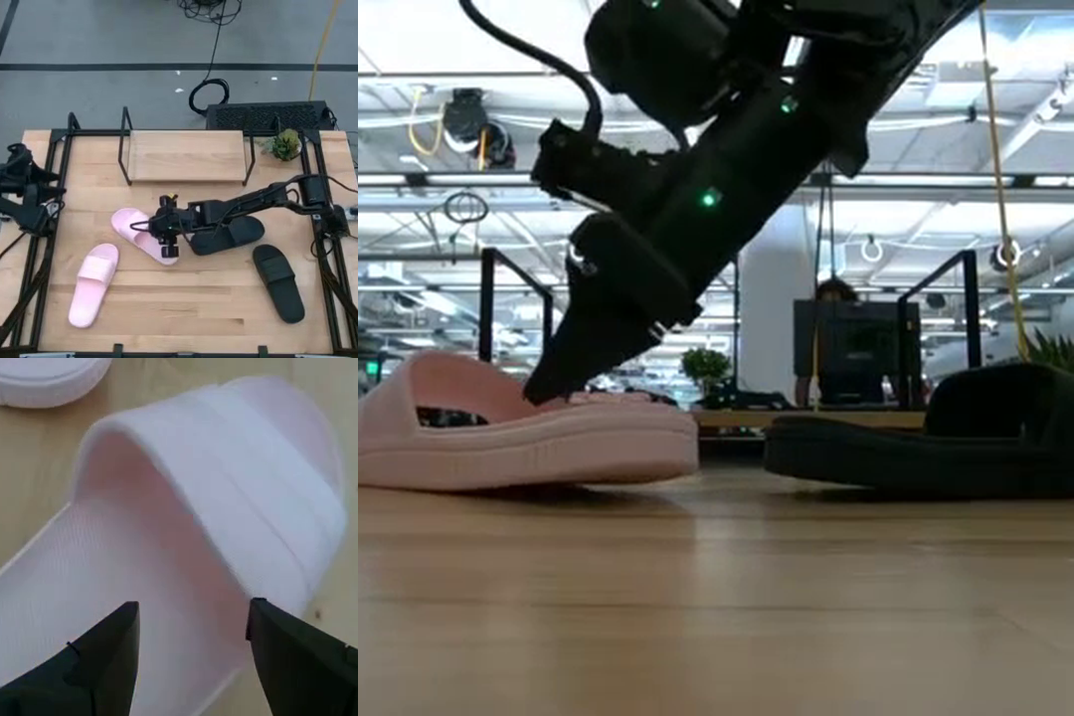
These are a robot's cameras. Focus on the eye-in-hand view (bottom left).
Q: In the tool frame, what is the left/right and up/down move toward the pale pink slide at (169, 521)?
A: 0.6 cm to the left, 1.5 cm up
Q: From the wrist camera, does the wide strap at (267, 456) show up left or right of the gripper?
A: Right
Q: Is the wide strap at (267, 456) higher or lower than the gripper's aim point in the wrist camera, and by what distance?
A: 4.4 cm up
Q: How far is it, along the gripper's heading, from the fingertips to the wide strap at (267, 456)?
A: 4.0 cm
Q: remaining TCP advance to the pale pink slide at (169, 521)?
A: 5.4 cm
